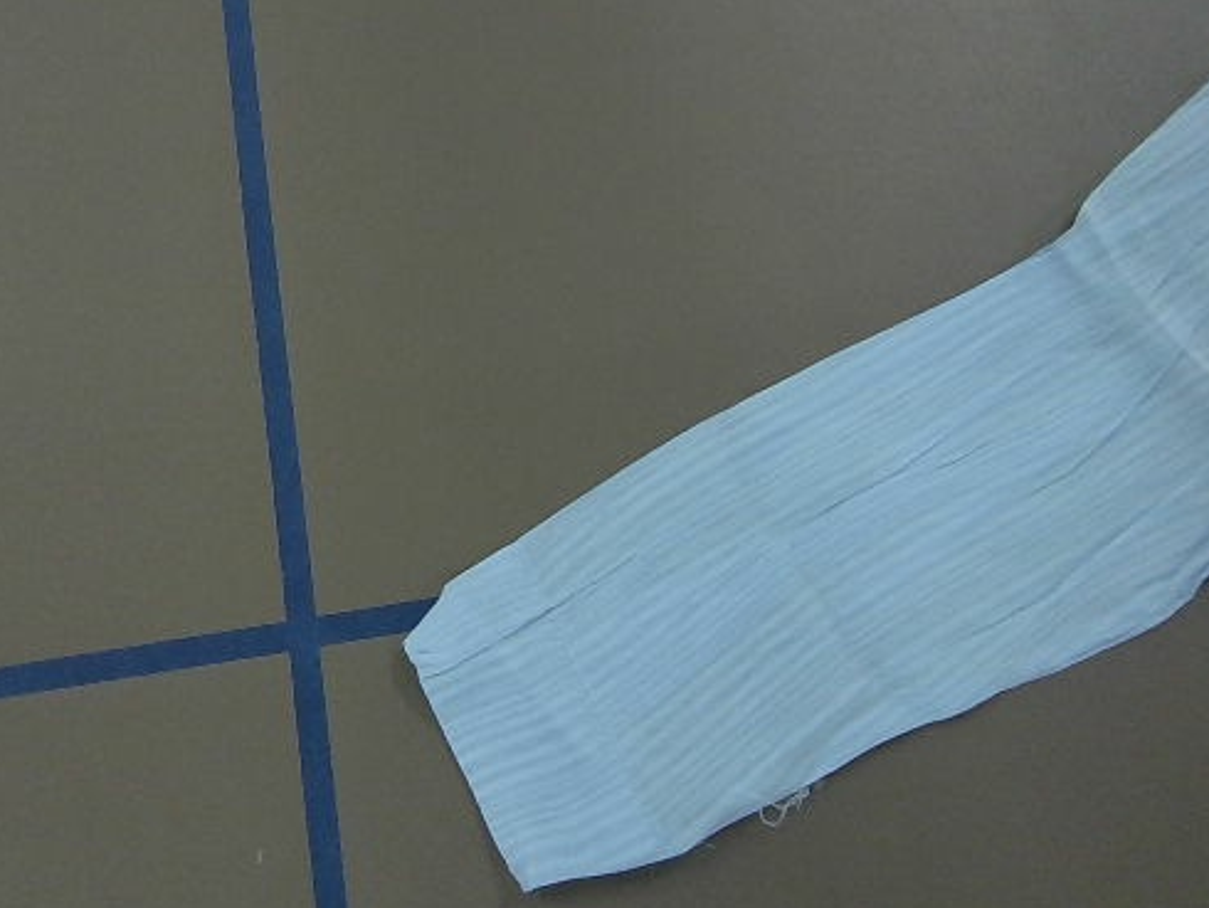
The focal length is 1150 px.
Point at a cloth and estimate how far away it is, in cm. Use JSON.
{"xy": [973, 502], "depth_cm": 40.7}
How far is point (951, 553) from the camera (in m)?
0.401
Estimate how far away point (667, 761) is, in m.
0.377
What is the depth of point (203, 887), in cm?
36.5
